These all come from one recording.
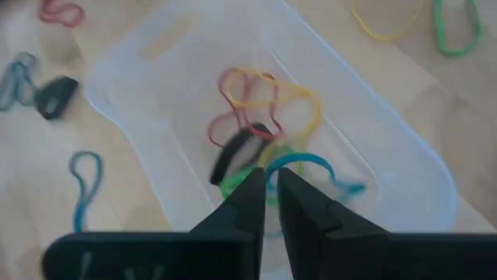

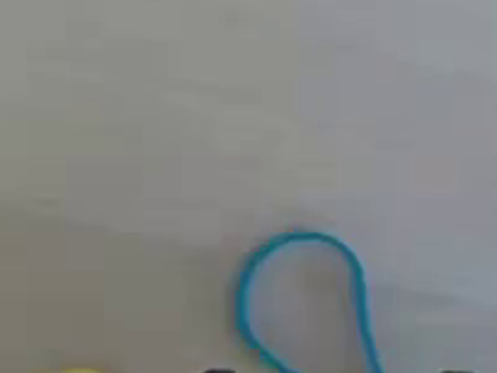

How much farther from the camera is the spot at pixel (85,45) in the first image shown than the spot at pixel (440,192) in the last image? 13.8 cm
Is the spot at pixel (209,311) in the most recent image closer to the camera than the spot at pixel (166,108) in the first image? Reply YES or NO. YES
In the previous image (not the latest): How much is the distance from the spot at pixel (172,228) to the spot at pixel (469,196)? 22.0 cm
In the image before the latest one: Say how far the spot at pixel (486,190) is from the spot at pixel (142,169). 26.6 cm
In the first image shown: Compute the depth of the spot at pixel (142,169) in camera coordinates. 24.4 cm
